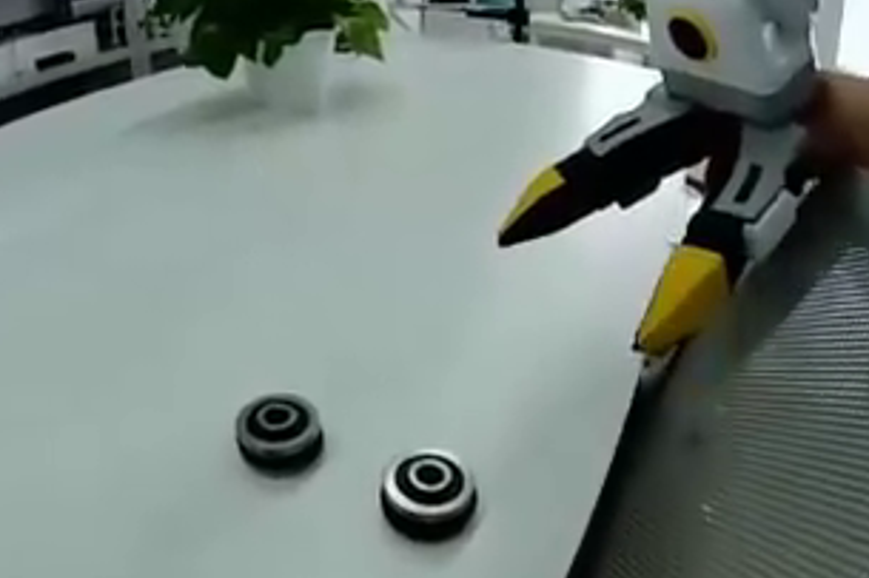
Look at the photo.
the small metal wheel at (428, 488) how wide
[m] 0.041 metres.
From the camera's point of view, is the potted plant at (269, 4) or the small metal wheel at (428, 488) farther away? The potted plant.
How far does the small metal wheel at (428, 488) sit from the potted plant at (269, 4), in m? 0.777 metres.
